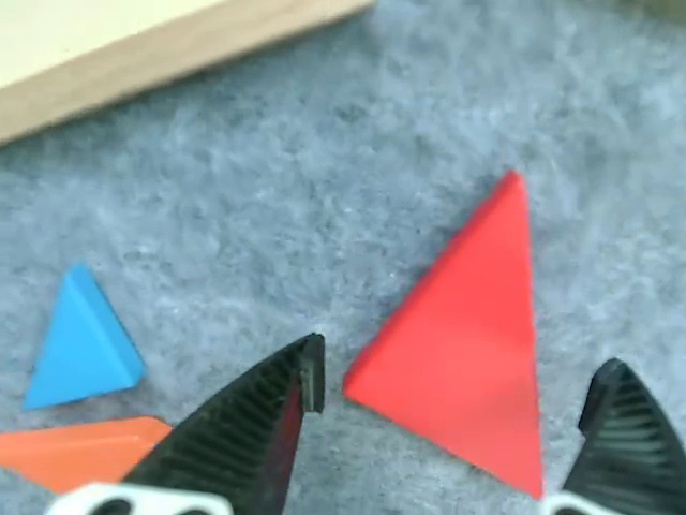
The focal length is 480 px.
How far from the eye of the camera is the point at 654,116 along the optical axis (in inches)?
4.01

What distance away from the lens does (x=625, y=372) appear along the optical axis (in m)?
0.102

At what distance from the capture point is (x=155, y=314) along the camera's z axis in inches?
4.87

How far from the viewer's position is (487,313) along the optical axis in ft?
0.360

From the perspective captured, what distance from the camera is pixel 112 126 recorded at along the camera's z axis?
10.6cm

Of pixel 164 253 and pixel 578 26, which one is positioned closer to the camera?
pixel 578 26

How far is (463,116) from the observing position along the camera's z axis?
10.3 cm

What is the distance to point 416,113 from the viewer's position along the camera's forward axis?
0.339 ft

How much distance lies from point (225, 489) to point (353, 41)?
0.086m

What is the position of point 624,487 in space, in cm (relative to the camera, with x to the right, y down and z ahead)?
(4.3, 3.7, 7.7)

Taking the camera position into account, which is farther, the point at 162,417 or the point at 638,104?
the point at 162,417

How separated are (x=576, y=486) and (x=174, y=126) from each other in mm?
103

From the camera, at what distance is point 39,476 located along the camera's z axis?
13.5 centimetres

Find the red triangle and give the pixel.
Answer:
(466, 343)

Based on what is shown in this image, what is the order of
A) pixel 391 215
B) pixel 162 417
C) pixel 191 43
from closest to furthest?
pixel 191 43, pixel 391 215, pixel 162 417

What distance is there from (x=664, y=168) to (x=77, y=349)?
0.142 meters

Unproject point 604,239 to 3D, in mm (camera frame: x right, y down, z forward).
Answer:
(57, -4, 112)

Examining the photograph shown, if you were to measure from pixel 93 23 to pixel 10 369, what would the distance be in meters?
0.095
